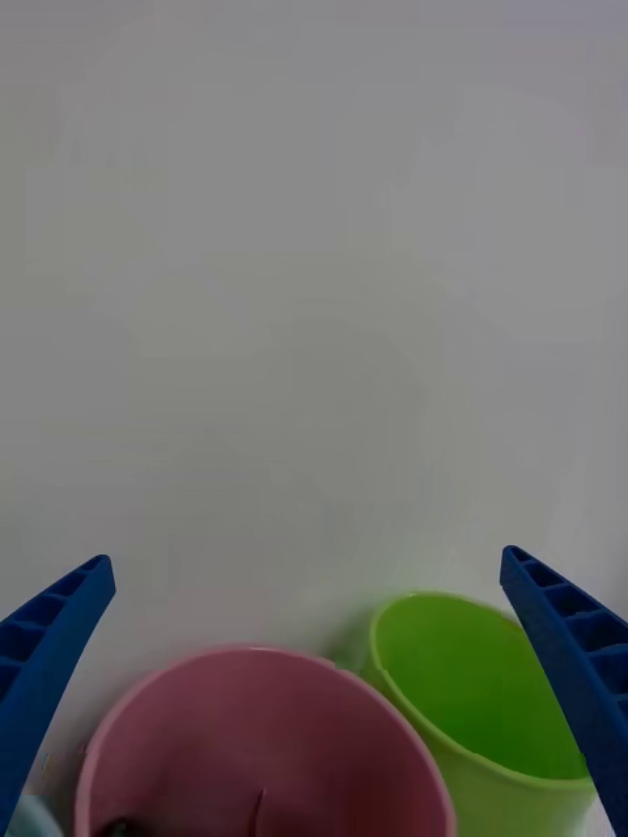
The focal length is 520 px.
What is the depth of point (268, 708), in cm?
30.8
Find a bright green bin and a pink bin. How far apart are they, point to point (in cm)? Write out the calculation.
Bright green bin: at (478, 693), depth: about 41.2 cm
Pink bin: at (262, 746), depth: about 31.1 cm
Gap across the image: about 16.6 cm
Depth gap = 41.2 - 31.1 = 10.1 cm
Distance = sqrt(gap across the image^2 + depth gap^2) = sqrt(16.6^2 + 10.1^2) = 19.4 cm
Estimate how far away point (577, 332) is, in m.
0.425
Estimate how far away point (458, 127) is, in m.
0.317
